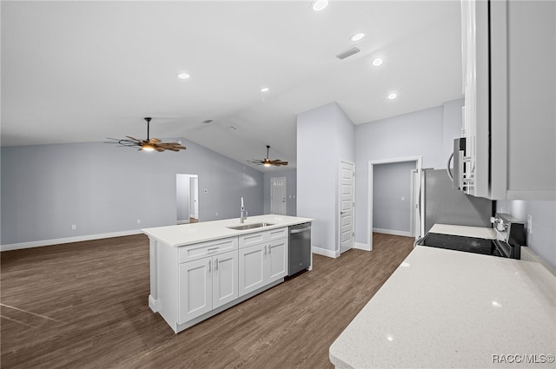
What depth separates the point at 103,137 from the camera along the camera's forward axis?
19.8ft

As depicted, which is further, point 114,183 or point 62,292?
point 114,183

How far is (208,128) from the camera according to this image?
7105mm

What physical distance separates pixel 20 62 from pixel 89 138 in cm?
430

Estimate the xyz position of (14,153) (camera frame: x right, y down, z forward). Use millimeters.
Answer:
(-6119, -726, 5320)

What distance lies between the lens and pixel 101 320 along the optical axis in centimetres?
247

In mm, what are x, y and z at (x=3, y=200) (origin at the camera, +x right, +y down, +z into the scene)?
(-6255, 356, 5215)

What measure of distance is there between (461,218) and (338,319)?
2.05 metres

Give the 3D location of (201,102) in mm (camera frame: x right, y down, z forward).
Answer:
(-1433, -1522, 4273)

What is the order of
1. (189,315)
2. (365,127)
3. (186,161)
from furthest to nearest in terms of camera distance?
(186,161)
(365,127)
(189,315)

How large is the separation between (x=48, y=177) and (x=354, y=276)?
24.7 ft

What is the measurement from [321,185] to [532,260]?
11.3ft

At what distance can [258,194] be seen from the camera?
439 inches

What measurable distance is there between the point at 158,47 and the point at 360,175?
4515 mm

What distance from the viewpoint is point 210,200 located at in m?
9.23

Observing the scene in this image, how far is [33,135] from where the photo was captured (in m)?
4.76

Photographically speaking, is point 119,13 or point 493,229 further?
point 493,229

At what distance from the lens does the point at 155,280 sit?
261 centimetres

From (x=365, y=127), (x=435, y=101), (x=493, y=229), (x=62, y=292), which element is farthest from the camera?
(x=365, y=127)

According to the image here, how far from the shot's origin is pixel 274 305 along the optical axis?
274cm

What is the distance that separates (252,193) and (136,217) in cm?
492

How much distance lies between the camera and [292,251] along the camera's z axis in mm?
3463
